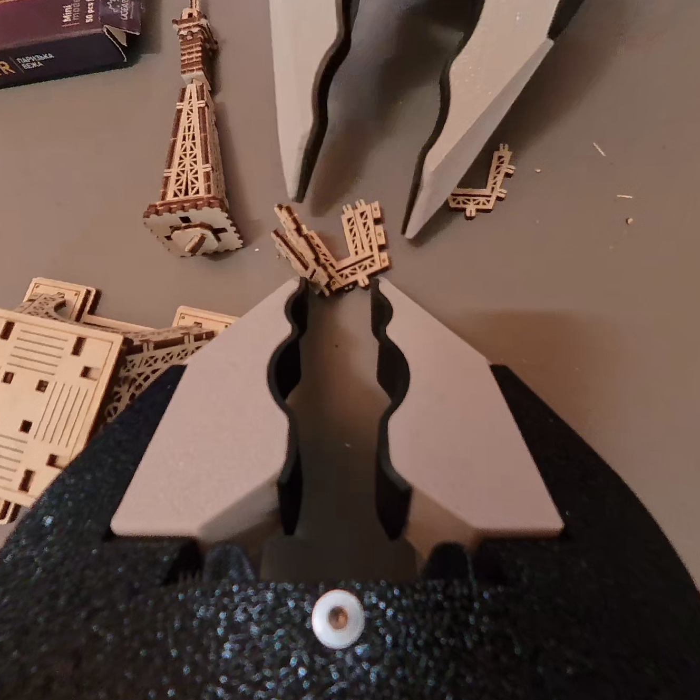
The spot at (x=502, y=175) lies at a distance from the grey bench at (x=657, y=424) of about 10 centimeters.
The spot at (x=677, y=52) lies at a distance from the spot at (x=531, y=327) of about 13 centimeters.
The spot at (x=156, y=291) lies at a distance from the spot at (x=298, y=214) of about 6 centimeters.
The spot at (x=138, y=149) lies at a distance from the spot at (x=591, y=655) of about 20 centimeters.
Relative to the camera, the spot at (x=677, y=52) sits at a depth of 17 centimeters.
Judging by eye, the grey bench at (x=657, y=424) is 14 centimeters from the camera.
The distance between the camera and the spot at (x=156, y=291) comes out to 16 centimeters.
